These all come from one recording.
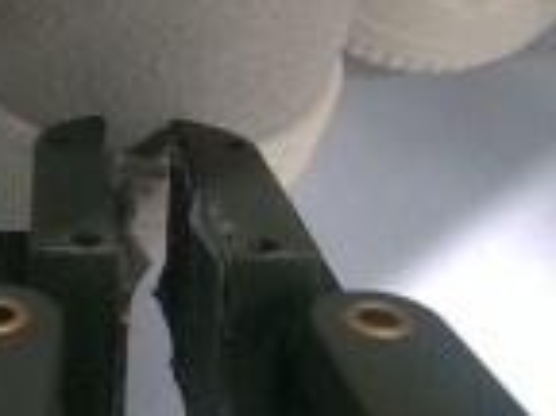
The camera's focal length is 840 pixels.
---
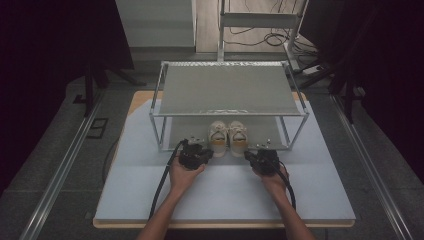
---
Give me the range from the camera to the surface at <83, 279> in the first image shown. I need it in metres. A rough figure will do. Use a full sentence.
In camera coordinates, the surface at <83, 279> in the first image shown has a depth of 0.08 metres.

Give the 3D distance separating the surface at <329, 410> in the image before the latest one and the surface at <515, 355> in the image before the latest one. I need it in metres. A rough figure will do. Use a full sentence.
Going straight from the surface at <329, 410> in the image before the latest one to the surface at <515, 355> in the image before the latest one covers 0.10 metres.

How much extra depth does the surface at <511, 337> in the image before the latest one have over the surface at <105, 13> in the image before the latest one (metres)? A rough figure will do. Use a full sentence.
From the viewpoint, the surface at <511, 337> in the image before the latest one is farther than the surface at <105, 13> in the image before the latest one by approximately 0.08 metres.

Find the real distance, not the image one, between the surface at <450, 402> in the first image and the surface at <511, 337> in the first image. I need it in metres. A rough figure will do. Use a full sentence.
Measured point to point, the surface at <450, 402> in the first image and the surface at <511, 337> in the first image are 0.11 metres apart.

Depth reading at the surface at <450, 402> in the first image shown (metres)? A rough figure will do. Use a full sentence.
The surface at <450, 402> in the first image shown appears at a camera distance of 0.07 metres.

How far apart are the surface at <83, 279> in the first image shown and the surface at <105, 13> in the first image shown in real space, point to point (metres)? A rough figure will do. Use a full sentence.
As the crow flies, the surface at <83, 279> in the first image shown to the surface at <105, 13> in the first image shown is 0.03 metres.

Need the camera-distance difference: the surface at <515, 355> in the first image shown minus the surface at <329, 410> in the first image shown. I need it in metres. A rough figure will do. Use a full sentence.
With the surface at <329, 410> in the first image shown set to zero depth, the surface at <515, 355> in the first image shown sits at 0.10 metres.

